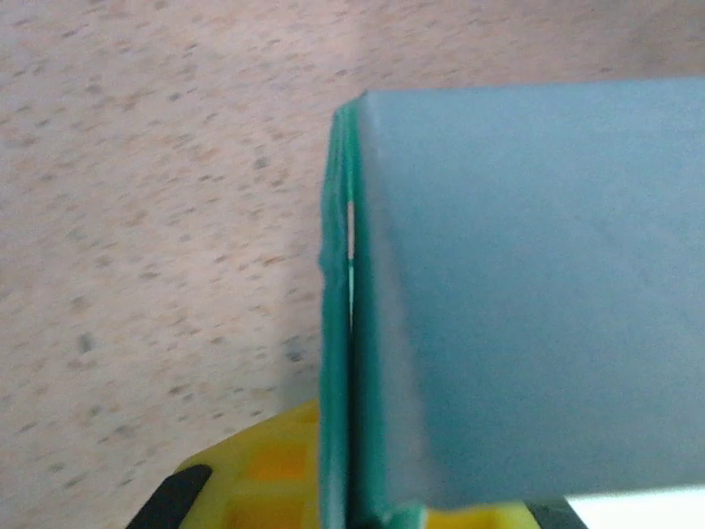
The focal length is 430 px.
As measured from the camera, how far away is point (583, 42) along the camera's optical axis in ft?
0.93

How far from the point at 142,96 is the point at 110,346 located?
0.291 ft

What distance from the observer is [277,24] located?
7.31 inches

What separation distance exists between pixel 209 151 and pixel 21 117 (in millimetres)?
58

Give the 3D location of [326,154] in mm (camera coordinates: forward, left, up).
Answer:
(177, 11, 45)

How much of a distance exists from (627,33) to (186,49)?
1.038 feet

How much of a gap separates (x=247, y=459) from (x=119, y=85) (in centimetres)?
14.2

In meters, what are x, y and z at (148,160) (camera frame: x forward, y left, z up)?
(0.148, 0.071, 0.036)

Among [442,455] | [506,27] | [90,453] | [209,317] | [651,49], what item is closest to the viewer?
[442,455]

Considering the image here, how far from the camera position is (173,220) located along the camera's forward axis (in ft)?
0.48

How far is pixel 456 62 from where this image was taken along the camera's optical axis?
0.23 m

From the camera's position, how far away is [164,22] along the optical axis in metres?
0.16

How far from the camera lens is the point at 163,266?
0.461 ft

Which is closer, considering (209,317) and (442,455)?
(442,455)

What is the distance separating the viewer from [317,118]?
0.593ft

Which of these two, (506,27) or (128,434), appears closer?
(128,434)

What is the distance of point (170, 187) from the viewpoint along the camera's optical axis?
0.486ft

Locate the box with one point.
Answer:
(519, 287)
